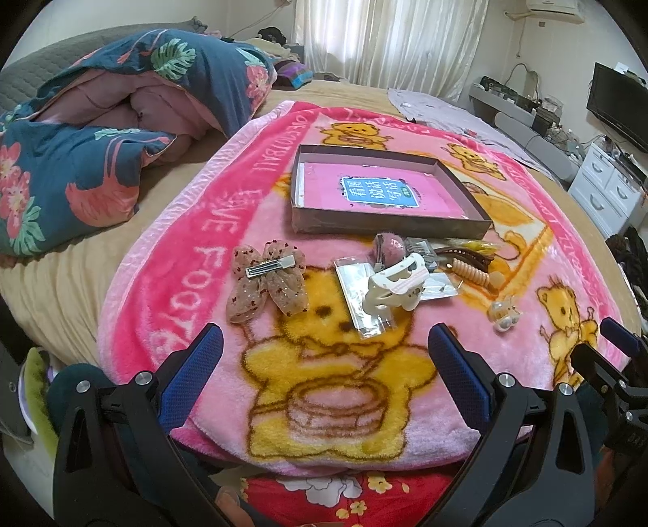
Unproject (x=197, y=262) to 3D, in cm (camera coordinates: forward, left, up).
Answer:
(27.4, 15.2, -0.5)

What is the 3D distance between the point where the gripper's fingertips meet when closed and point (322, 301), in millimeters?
112

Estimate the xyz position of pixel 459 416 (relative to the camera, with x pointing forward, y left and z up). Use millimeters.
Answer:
(186, -136, -158)

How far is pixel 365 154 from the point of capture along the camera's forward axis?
470mm

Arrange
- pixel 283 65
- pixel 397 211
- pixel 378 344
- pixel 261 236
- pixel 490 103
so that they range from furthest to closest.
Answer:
1. pixel 490 103
2. pixel 283 65
3. pixel 397 211
4. pixel 261 236
5. pixel 378 344

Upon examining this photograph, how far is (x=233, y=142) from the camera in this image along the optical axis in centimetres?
48.0

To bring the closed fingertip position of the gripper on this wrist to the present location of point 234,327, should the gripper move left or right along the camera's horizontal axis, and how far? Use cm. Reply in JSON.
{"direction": "left", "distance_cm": 8.5}

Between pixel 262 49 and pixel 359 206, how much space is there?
224.0cm

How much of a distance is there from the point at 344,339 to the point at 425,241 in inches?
6.55

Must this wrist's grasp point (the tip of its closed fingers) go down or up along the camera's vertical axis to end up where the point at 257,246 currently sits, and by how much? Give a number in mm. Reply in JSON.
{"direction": "up", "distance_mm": 50}

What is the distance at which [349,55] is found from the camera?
201.6cm

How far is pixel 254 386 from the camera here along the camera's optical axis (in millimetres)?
197

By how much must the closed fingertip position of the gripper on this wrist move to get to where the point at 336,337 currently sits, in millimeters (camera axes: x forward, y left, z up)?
(90, -12, -37)

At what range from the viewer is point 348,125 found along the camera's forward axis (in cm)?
66.2

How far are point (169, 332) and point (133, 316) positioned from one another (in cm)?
5.0

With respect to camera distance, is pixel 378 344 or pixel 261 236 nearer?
pixel 378 344

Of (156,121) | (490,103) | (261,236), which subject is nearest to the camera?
(261,236)

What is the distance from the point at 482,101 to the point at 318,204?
2.928 m

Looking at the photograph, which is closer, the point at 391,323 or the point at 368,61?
the point at 391,323

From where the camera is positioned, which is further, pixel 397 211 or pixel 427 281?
pixel 397 211

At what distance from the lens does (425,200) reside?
1.324 ft

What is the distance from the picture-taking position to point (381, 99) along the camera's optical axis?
1.122 metres

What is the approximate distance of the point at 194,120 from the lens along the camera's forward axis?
0.462 m

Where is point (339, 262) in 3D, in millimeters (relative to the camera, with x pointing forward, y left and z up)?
(265, -17, -4)

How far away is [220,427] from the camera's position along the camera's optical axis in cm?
17.5

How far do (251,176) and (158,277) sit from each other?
0.820ft

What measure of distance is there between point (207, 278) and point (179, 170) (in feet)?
1.162
